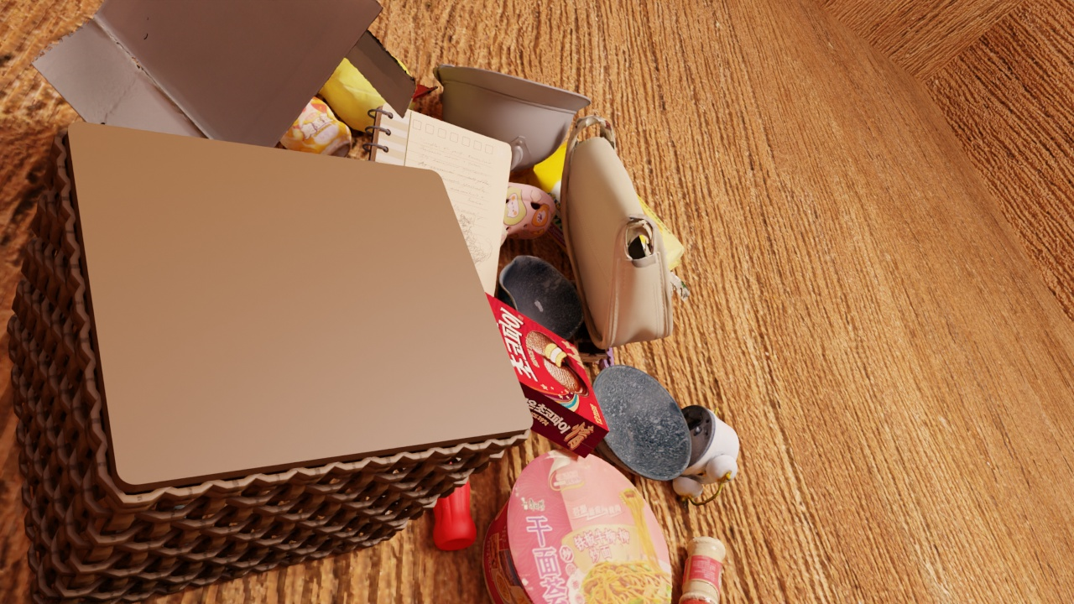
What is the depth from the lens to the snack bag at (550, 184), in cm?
103.1
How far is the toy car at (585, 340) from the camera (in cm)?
92.0
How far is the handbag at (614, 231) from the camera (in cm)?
86.5
